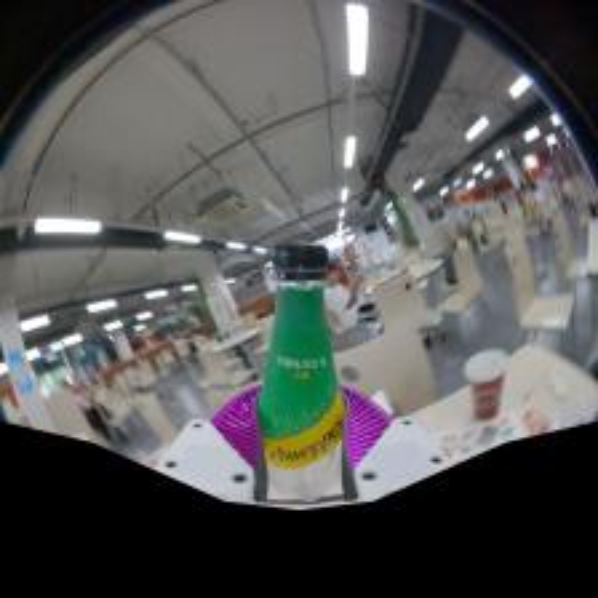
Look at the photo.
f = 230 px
Q: Find the depth of the dark cap at (303, 262). In feet, please. Just the number.
A: 0.3
Q: In this image, which is closer: point (476, 399) or point (444, 201)?
A: point (476, 399)
Q: Estimate how far from the lens point (185, 305) is. In feet, please. Just the number.
A: 25.0
Q: The dark cap at (303, 262) from point (185, 241), distance? In feet, please. Just the number.
A: 18.1
Q: For my depth test, please say which of point (468, 145) and point (303, 110) is the farther object.
A: point (468, 145)
Q: Find the distance between point (185, 241) and the camera. In feet, please. Just the number.
A: 15.7
Q: I'd like to know the distance between point (468, 145) and point (497, 311). In feet, please. Just the number.
A: 19.6
Q: What's the distance to point (497, 311) from the camera position? In feet, please. Just the number.
A: 6.3
